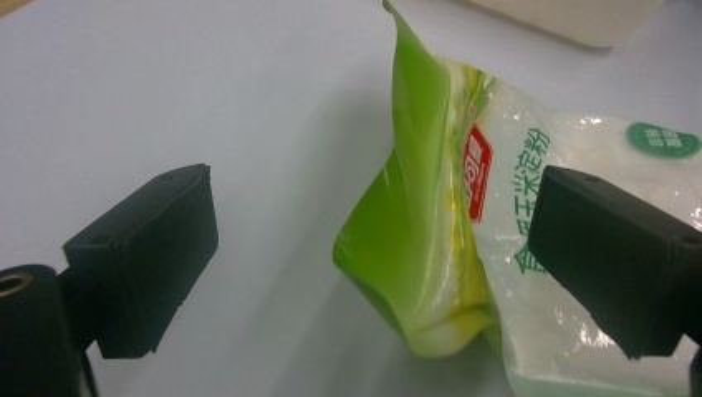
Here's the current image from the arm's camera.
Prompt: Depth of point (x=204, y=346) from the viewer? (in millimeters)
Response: around 138 millimeters

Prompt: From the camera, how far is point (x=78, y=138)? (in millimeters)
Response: around 186 millimeters

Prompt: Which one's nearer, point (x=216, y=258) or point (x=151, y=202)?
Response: point (x=151, y=202)

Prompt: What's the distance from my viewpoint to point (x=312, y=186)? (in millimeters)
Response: around 179 millimeters

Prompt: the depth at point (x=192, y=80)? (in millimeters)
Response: around 213 millimeters

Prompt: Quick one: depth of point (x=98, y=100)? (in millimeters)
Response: around 202 millimeters

